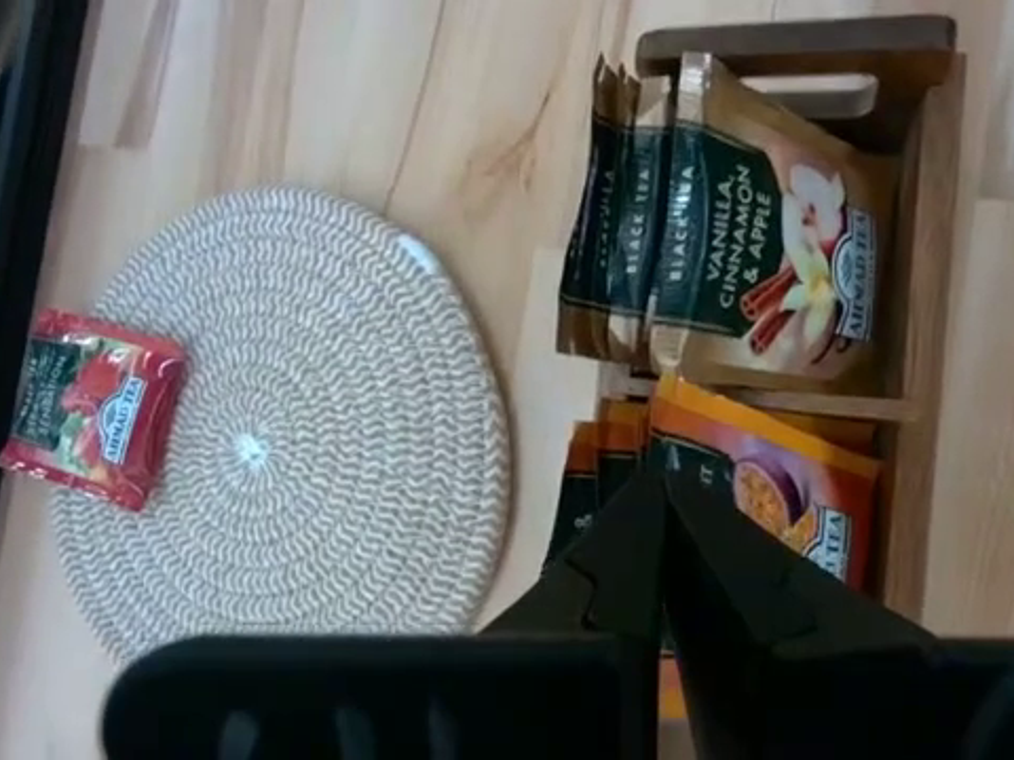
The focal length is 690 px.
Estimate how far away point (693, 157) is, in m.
0.143
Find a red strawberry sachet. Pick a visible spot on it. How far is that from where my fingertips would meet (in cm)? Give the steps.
Where the fingertips would meet: pixel (665, 506), depth ≈ 11.0 cm
Red strawberry sachet: pixel (102, 378), depth ≈ 26.1 cm
Forward = object depth - fingertip depth = 26.1 - 11.0 = 15.1 cm
Right of the fingertips ≈ -20.2 cm
Down from the fingertips ≈ -2.2 cm
Straight-line distance = √(forward² + right² + down²) = √(15.1² + (-20.2)² + (-2.2)²) = 25.3 cm
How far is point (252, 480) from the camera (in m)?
0.246
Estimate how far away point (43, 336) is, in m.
0.274
